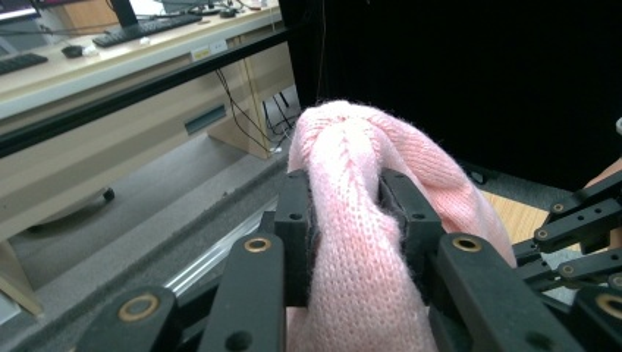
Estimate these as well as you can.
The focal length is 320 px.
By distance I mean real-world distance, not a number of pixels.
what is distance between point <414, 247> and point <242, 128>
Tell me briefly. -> Best guess: 165.8 centimeters.
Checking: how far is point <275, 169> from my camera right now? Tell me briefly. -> Roughly 170.1 centimeters.
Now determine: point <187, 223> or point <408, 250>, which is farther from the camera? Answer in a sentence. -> I think point <187, 223>.
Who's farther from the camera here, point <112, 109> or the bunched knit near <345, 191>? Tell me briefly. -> Farther: point <112, 109>
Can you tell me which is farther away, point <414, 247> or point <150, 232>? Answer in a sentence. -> Point <150, 232> is the more distant one.
